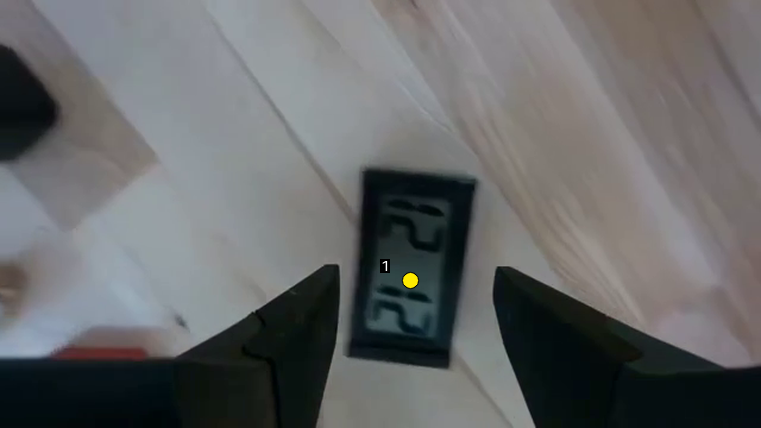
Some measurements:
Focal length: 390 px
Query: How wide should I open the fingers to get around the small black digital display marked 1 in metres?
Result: roughly 0.033 m
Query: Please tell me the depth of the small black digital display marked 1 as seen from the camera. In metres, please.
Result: Roughly 0.122 m.
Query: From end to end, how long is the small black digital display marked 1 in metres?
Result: around 0.062 m
